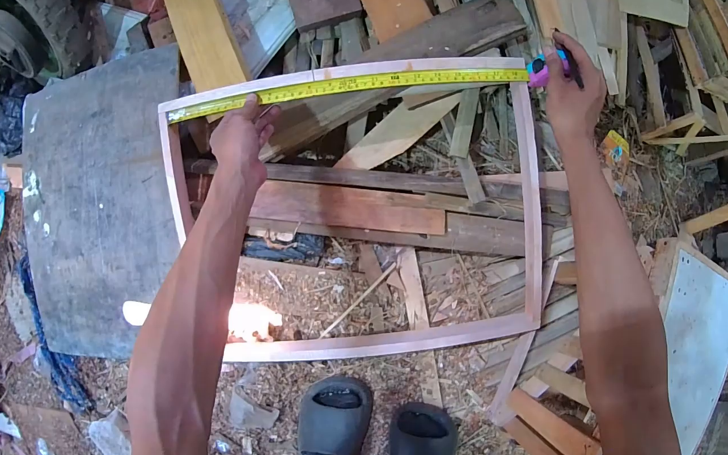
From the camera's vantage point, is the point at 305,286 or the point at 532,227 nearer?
the point at 532,227

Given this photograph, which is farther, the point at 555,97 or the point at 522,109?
the point at 522,109

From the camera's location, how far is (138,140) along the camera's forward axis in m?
0.44

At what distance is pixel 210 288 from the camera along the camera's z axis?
0.26 metres

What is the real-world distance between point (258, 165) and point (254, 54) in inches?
9.87

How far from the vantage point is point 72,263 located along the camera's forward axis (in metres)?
0.44

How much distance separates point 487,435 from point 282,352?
0.37 m

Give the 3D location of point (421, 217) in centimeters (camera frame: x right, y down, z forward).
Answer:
(8.3, -1.4, 50.6)

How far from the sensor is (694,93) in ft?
1.36

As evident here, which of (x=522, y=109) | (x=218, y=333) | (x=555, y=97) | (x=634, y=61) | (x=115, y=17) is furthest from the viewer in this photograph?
(x=634, y=61)

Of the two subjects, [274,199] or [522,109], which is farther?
[274,199]

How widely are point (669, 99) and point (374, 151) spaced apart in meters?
0.90

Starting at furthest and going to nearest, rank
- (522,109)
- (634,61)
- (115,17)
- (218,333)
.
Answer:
(634,61) → (115,17) → (522,109) → (218,333)

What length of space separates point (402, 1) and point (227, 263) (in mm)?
424

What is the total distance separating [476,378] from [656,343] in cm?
36.5

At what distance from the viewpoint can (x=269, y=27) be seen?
47.9cm

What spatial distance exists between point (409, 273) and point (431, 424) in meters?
0.24

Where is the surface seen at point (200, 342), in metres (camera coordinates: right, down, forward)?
(-0.125, 0.087, 0.235)

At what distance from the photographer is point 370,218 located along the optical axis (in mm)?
503

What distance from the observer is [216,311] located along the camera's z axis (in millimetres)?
259

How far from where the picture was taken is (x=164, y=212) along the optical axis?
45.4 cm

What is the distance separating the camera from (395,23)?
444mm

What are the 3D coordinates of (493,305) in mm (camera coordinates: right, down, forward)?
(210, 128, 533)
